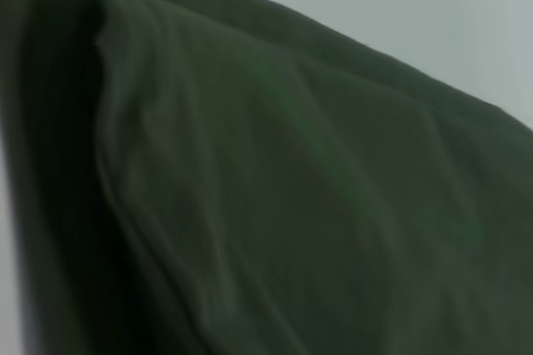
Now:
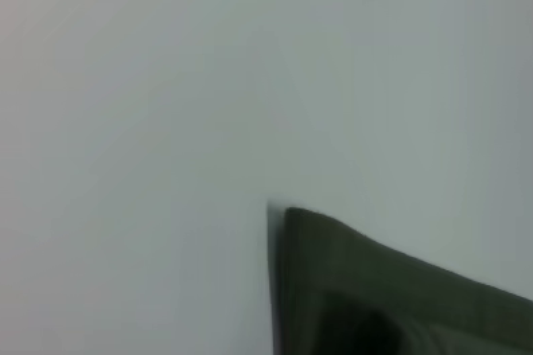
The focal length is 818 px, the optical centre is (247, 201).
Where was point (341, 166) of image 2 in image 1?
out of view
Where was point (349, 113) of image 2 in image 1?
out of view
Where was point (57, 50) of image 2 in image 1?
out of view
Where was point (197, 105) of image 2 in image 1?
out of view
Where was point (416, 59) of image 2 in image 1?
out of view
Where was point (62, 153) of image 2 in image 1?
out of view
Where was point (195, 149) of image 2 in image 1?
out of view
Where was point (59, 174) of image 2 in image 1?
out of view
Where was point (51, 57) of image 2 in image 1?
out of view
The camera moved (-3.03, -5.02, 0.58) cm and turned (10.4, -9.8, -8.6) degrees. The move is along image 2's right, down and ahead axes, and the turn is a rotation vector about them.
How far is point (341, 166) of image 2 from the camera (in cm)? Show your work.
Same point in image 1: out of view, so can't triangulate
Depth by eye ≈ 24.4 cm
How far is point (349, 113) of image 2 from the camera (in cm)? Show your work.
Same point in image 1: out of view, so can't triangulate
Depth by eye ≈ 25.3 cm
